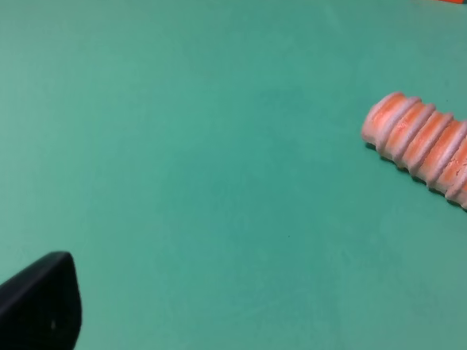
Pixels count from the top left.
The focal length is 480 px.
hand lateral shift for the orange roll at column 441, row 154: 13.7 cm right
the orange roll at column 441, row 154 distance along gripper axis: 23.9 cm
